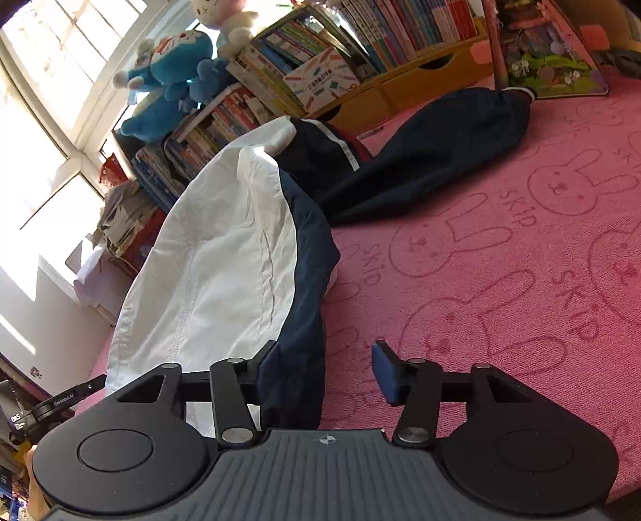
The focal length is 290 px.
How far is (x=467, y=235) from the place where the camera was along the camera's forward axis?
8.57 inches

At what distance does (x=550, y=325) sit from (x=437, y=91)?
1.593ft

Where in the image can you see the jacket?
(224,273)

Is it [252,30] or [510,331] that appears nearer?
[510,331]

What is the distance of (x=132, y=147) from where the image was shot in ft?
2.033

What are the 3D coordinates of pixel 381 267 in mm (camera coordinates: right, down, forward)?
(46, -7, 252)

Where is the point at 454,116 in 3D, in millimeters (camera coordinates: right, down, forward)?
(144, -180, 283)

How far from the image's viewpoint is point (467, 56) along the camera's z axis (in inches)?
15.10

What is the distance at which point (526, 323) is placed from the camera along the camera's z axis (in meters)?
0.144

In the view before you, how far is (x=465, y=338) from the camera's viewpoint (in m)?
0.164

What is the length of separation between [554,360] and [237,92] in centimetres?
67.2

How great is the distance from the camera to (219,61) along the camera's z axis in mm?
521

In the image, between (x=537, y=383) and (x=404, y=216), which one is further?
(x=404, y=216)

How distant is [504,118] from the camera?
245 millimetres

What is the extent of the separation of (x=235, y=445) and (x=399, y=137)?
1.147ft

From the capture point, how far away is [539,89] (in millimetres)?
270

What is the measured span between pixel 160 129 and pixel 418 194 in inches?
25.54

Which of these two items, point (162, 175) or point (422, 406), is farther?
point (162, 175)

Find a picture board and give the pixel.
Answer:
(552, 55)
